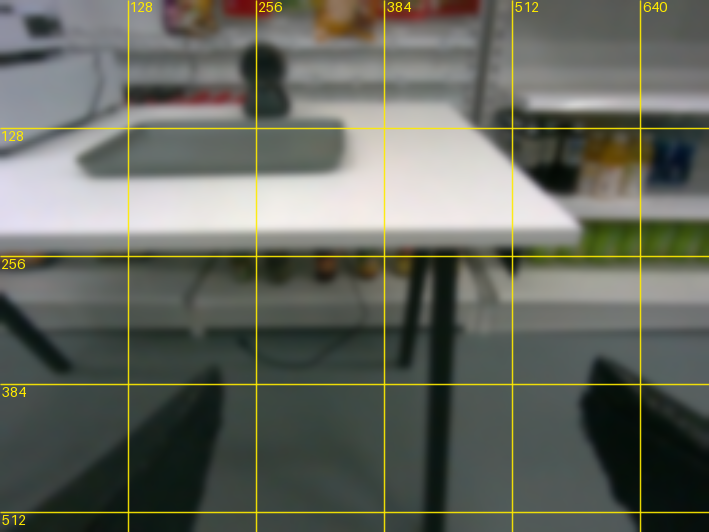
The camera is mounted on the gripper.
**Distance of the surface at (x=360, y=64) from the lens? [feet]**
approx. 4.8 feet

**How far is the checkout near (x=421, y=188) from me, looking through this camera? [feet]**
approx. 1.8 feet

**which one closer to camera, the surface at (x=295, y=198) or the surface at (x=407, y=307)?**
the surface at (x=295, y=198)

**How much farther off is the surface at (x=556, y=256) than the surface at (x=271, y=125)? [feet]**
approx. 2.6 feet

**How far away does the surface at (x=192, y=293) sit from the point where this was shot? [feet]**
approx. 4.7 feet

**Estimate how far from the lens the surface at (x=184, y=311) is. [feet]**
approx. 4.7 feet

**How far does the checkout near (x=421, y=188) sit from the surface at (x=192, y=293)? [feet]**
approx. 3.6 feet

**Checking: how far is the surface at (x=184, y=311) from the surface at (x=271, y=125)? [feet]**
approx. 2.8 feet

